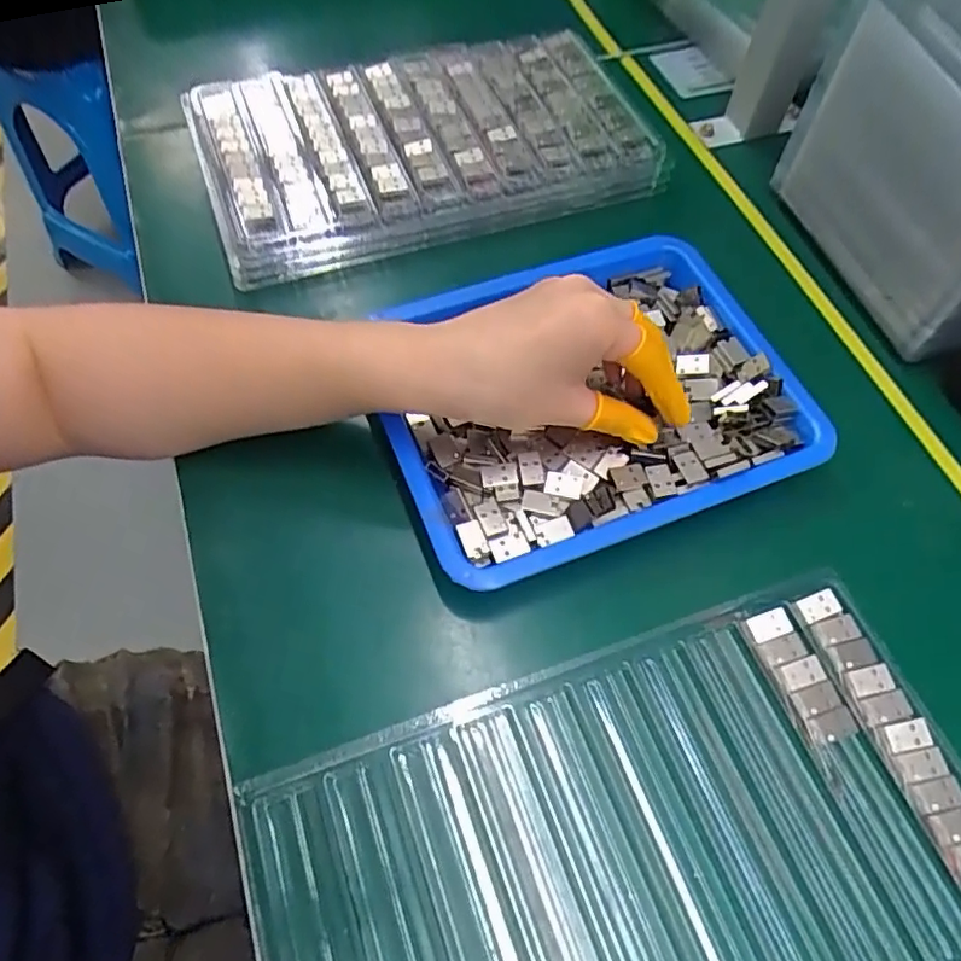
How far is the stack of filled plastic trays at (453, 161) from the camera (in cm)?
48.3
